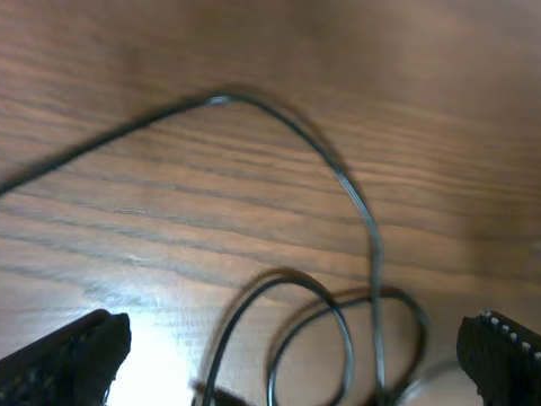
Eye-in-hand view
Distance of pixel (73, 327) from the lens?
A: 0.06 meters B: 0.08 meters C: 0.04 meters D: 0.03 meters
B: 0.08 meters
What is the depth value of pixel (318, 266)?
A: 0.48 meters B: 1.04 meters C: 0.10 meters D: 0.22 meters
D: 0.22 meters
Estimate how far from the lens pixel (98, 258) is.
A: 0.11 meters B: 0.18 meters C: 0.31 meters
B: 0.18 meters
Is distance camera to pixel (475, 86) smaller than 0.37 meters?
A: Yes B: No
A: Yes
